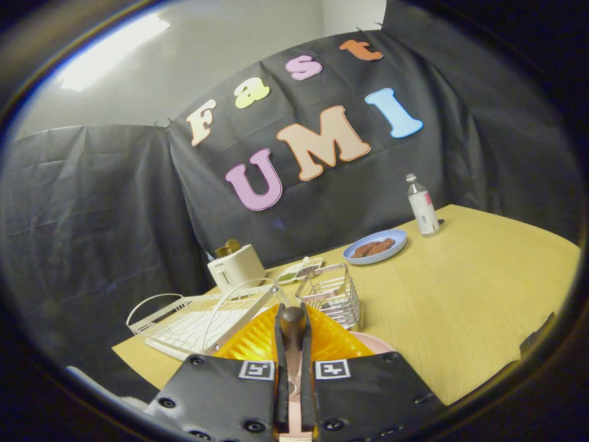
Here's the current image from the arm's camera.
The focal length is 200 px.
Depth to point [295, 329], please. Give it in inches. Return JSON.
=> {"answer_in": 3.8}
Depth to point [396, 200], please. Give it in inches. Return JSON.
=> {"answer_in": 30.5}
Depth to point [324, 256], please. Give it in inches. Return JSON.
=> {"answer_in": 29.3}
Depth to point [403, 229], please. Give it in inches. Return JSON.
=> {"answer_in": 25.3}
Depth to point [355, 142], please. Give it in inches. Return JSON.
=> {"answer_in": 31.7}
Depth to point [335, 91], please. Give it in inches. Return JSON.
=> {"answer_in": 30.6}
